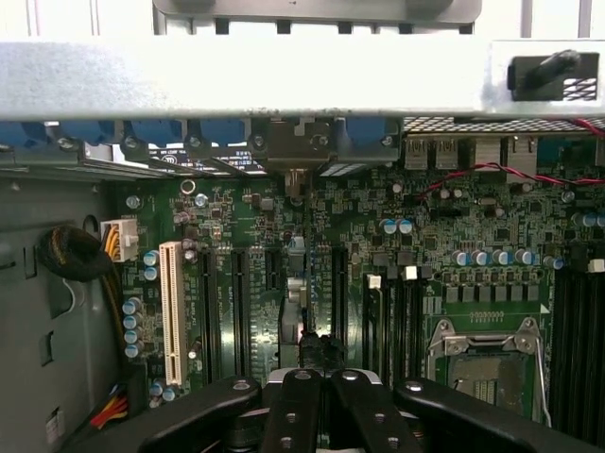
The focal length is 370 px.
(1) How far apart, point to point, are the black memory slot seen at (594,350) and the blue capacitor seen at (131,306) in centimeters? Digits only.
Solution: 29.6
